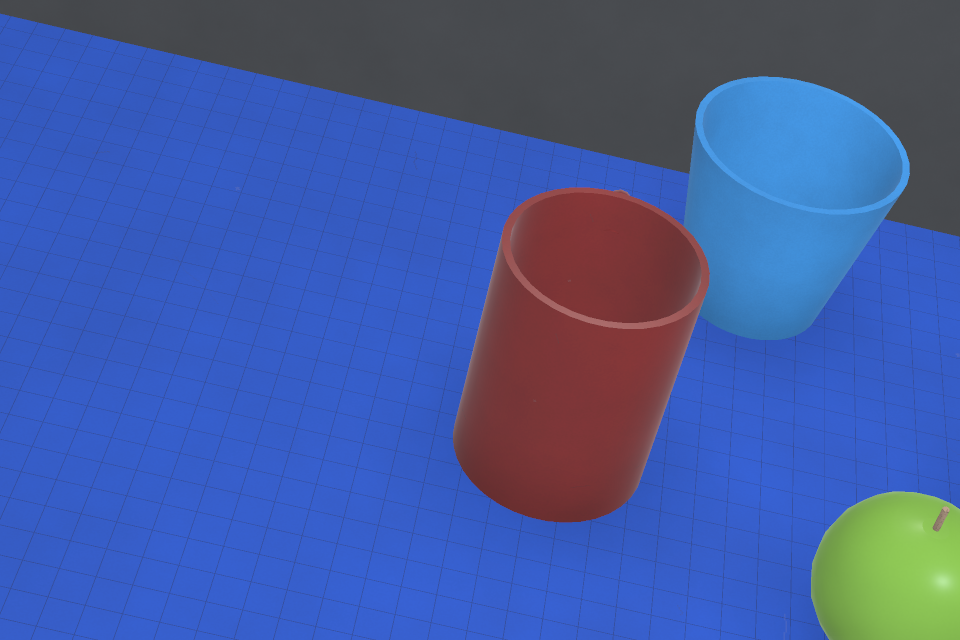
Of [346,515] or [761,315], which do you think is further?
[761,315]

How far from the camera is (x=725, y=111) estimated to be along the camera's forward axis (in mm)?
809

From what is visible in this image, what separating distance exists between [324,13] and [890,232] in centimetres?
36.8

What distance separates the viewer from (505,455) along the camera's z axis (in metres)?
0.703

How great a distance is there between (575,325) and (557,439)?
54 mm

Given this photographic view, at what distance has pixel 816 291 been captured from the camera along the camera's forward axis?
79.4cm

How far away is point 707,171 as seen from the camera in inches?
30.33

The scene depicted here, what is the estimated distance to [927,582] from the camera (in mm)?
648

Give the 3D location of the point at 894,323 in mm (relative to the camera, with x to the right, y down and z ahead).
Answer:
(181, 2, 839)

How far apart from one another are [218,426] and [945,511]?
266 millimetres

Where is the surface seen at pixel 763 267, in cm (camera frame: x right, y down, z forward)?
(11.5, -2.1, 77.9)

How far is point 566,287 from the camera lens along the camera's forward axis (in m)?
0.734

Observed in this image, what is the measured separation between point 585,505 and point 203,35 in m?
0.501

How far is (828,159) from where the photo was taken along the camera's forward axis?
825mm

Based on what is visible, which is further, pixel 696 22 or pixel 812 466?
pixel 696 22

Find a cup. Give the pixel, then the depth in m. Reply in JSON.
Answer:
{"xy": [793, 162], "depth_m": 0.833}

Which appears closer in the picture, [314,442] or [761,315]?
[314,442]

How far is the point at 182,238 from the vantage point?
0.795 metres
